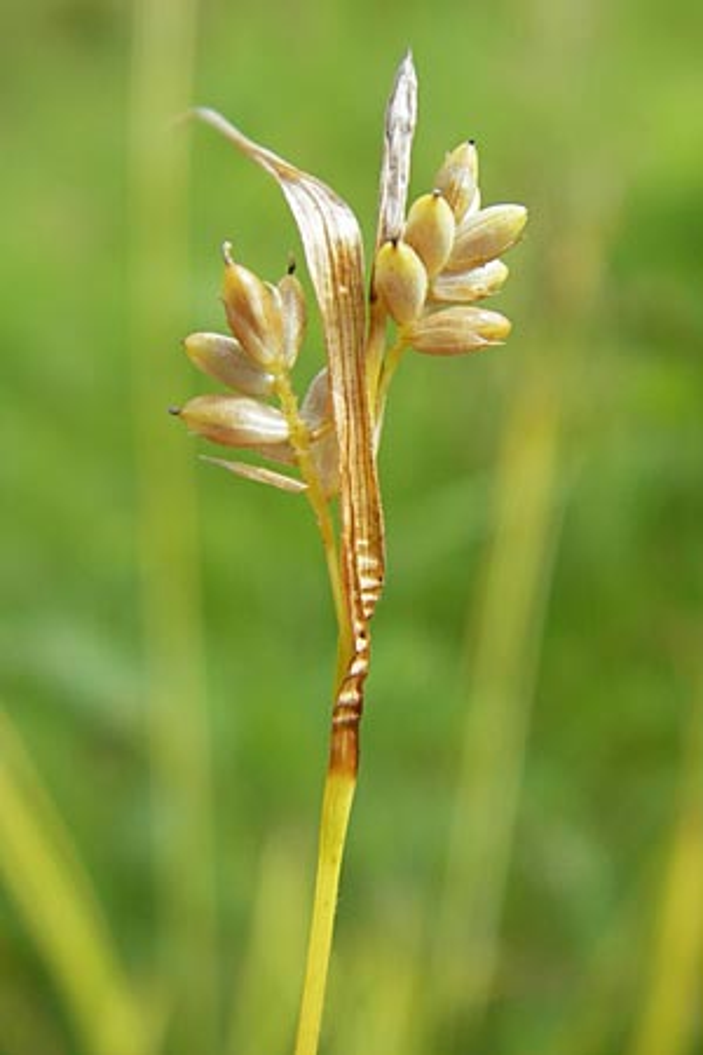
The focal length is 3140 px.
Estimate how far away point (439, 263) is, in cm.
8.9
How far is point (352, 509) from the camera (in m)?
0.087
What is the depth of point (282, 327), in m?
0.090
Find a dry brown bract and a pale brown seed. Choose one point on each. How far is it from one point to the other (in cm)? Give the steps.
Dry brown bract: pixel (359, 350), depth ≈ 8.8 cm
Pale brown seed: pixel (251, 312), depth ≈ 8.9 cm
Gap in the image plane ≈ 0.3 cm
Depth gap = 8.9 - 8.8 = 0.1 cm
Straight-line distance = √(gap in the image plane² + depth gap²) = √(0.3² + 0.1²) = 0.3 cm
